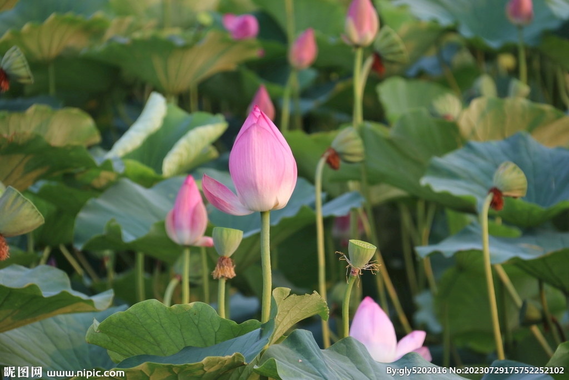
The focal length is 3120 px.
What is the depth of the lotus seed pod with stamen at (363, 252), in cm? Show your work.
Edge pixels: (360, 240), (360, 268)
Real size ≈ 3.0 cm
Apparent size = 268 - 240 = 28 px
Depth = focal length · real size / apparent size = 3120 · 3.0 / 28 = 334.3 cm
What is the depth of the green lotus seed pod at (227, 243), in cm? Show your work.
Edge pixels: (212, 236), (242, 236)
Real size ≈ 3.2 cm
Apparent size = 242 - 212 = 30 px
Depth = focal length · real size / apparent size = 3120 · 3.2 / 30 = 332.8 cm
